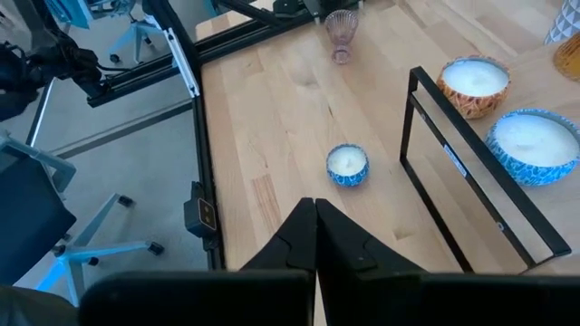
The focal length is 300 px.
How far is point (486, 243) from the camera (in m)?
0.362
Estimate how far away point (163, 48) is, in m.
2.363
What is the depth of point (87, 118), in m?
2.173
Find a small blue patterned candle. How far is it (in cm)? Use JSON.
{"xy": [347, 159], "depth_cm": 44.0}
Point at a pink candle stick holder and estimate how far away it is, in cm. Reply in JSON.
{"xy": [341, 23], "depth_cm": 60.2}
